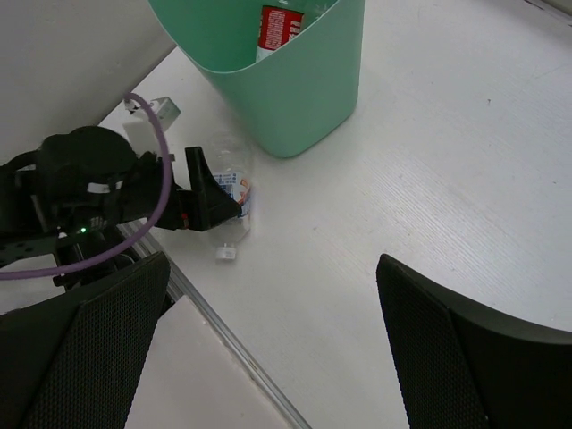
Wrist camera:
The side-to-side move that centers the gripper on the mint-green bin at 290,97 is 10 mm right.
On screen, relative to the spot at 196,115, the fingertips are lower.
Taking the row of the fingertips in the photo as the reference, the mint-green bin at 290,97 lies above it.
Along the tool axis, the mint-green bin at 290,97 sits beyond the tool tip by 288 mm.
